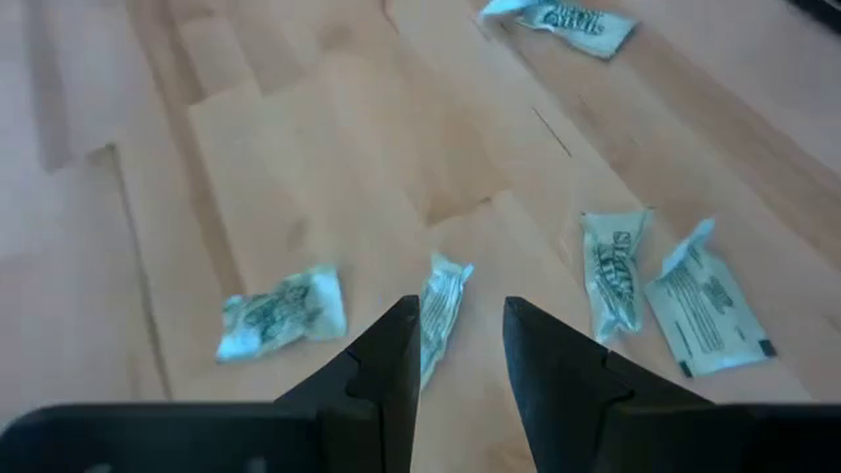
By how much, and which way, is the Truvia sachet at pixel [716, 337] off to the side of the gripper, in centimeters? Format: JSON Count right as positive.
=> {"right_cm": 10.1}
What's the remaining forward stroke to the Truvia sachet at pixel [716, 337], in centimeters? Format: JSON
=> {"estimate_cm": 4.2}
